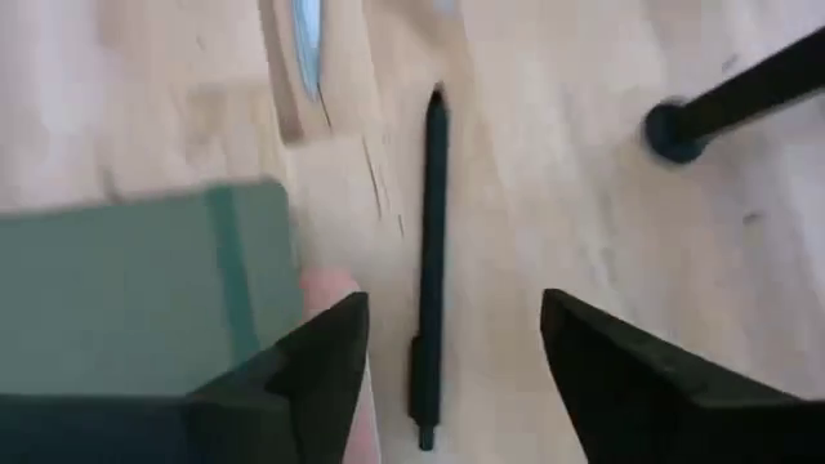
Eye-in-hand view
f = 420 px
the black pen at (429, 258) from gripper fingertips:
0.06 m
